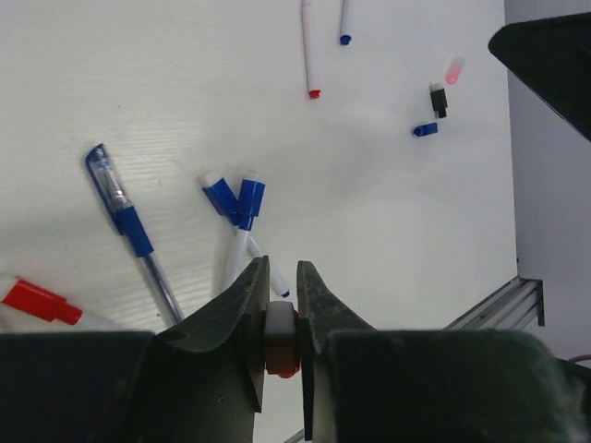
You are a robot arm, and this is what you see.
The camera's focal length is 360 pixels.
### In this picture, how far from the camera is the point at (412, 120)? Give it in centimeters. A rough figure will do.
I'd estimate 40 cm.

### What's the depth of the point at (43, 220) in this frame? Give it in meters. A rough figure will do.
That's 0.18 m.

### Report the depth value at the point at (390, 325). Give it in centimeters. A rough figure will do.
Its depth is about 38 cm.

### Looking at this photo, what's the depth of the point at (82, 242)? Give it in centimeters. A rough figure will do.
Around 19 cm.

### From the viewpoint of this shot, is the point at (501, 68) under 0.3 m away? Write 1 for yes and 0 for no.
0

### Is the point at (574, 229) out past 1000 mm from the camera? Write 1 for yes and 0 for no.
0

